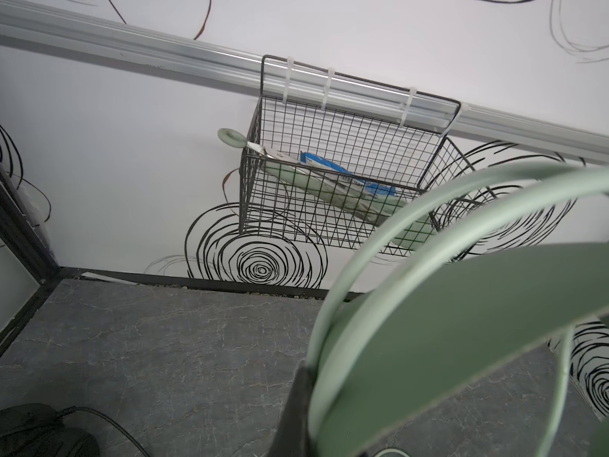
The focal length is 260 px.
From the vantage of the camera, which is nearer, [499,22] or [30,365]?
[499,22]

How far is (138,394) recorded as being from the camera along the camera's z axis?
416 millimetres

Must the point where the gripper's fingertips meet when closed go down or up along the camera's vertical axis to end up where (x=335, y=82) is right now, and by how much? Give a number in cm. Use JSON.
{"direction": "up", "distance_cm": 22.1}

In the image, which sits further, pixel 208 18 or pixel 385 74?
pixel 385 74

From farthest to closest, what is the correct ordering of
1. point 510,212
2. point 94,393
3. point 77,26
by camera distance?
1. point 94,393
2. point 77,26
3. point 510,212

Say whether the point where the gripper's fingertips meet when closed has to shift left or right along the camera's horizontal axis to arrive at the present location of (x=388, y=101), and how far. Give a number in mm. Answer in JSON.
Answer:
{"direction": "right", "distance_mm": 107}

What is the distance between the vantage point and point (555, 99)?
1.159 ft

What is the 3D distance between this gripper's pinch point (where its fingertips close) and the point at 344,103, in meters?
0.316

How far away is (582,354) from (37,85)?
3.806 ft

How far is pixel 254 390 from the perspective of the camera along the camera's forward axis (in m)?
0.441

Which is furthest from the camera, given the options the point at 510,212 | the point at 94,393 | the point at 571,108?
the point at 94,393

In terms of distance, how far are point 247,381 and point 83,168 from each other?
44.0 centimetres

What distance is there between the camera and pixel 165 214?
0.510 metres

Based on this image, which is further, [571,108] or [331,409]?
[571,108]

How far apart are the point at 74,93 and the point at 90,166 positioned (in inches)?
4.46

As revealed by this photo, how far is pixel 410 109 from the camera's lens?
33.4cm

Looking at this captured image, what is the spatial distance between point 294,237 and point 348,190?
0.310 m

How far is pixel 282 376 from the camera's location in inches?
18.22

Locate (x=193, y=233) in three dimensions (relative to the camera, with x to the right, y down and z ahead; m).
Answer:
(-0.227, 0.010, 0.539)

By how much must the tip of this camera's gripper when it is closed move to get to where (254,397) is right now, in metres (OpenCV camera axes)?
(-0.088, 0.217, 0.341)

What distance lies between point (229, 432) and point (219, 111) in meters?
0.457

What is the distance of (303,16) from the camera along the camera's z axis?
0.307 metres

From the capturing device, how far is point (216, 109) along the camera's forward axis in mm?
383

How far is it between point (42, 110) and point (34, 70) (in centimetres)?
5.4

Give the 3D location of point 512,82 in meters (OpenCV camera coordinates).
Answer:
(0.290, -0.190, 0.341)

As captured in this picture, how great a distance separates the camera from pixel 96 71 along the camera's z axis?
1.171 feet

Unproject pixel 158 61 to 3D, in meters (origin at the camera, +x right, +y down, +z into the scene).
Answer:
(-0.173, -0.185, 0.315)
